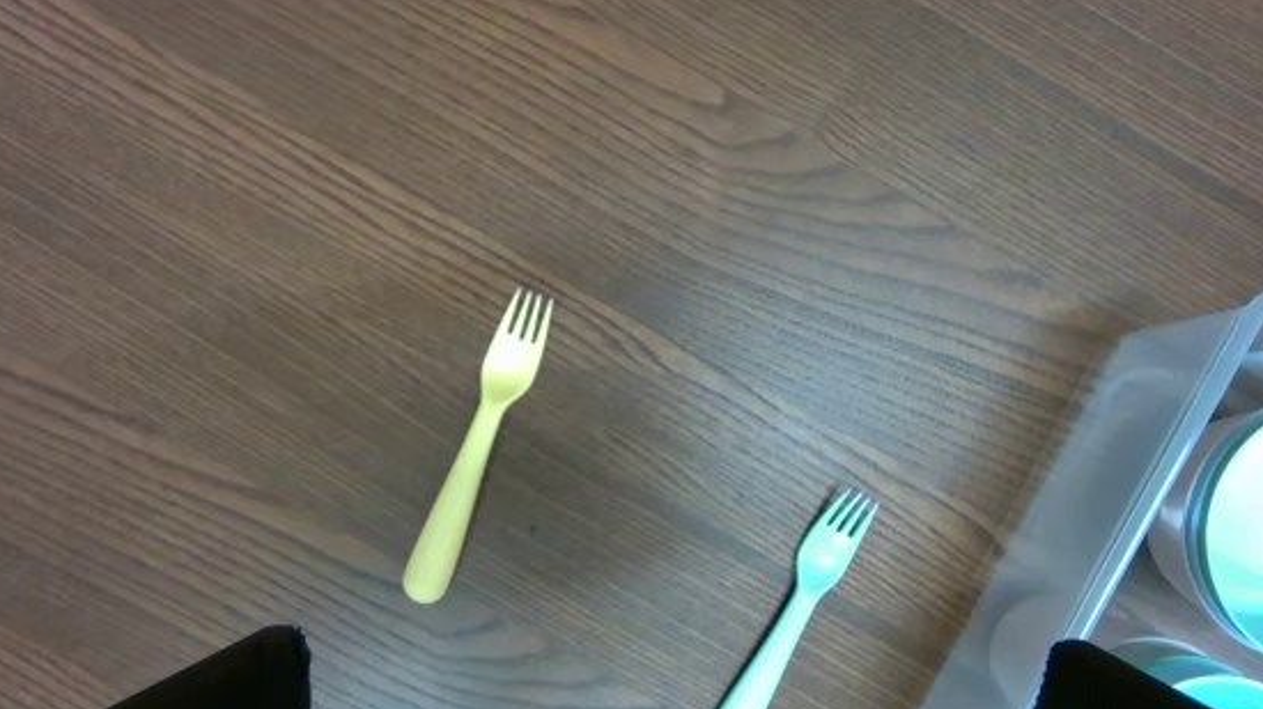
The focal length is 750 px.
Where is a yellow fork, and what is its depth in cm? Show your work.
Position in the image: (510, 361)
Opposite edges: (421, 603), (537, 293)
Apparent size = sqrt((537 - 421)**2 + (603 - 293)**2) = 331 px
True size ~ 16.1 cm
Distance = focal length * true size / apparent size = 750 * 16.1 / 331 = 36.5 cm
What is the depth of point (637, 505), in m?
0.372
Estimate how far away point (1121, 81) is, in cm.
38.1
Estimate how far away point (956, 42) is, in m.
0.376
